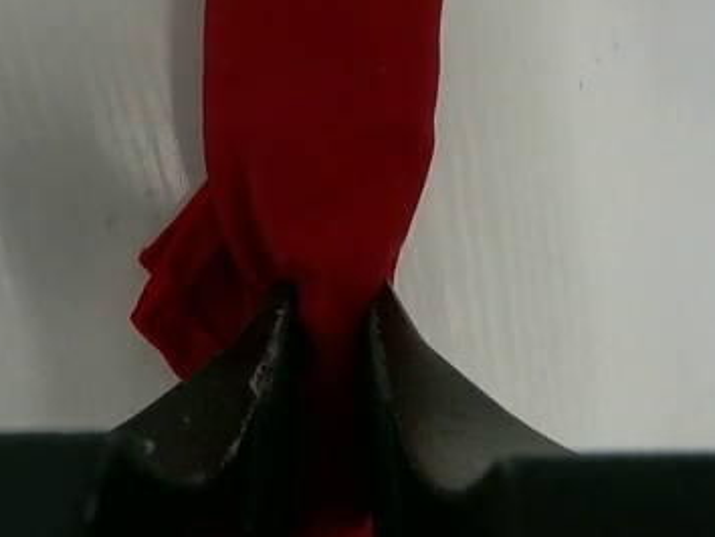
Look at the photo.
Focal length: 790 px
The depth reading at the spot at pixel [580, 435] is 20.4 centimetres.
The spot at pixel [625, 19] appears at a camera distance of 18.1 centimetres.
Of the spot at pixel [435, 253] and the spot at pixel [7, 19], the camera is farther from the spot at pixel [435, 253].
